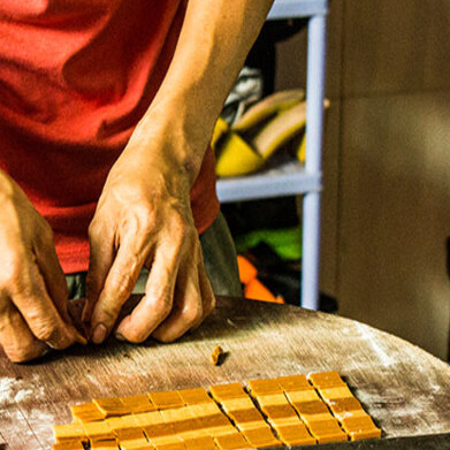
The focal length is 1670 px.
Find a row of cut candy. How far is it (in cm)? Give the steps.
Location: (213, 419)
Endpoints: (56, 435), (360, 405)
Size in the image = √((360 − 56)² + (435 − 405)²) = 305 px
Real size ≈ 21.3 cm
Depth = focal length × real size ÷ size in the image = 1670 × 21.3 ÷ 305 = 116.6 cm
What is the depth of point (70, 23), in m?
1.394
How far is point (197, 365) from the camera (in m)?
1.279
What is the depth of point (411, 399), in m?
1.217
